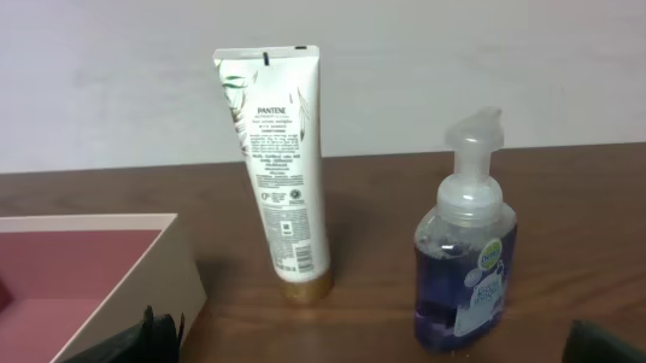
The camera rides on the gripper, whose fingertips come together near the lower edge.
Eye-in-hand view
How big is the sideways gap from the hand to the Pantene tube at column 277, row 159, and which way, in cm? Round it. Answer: left: 7
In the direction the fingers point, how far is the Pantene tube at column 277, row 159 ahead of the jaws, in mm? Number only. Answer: 199
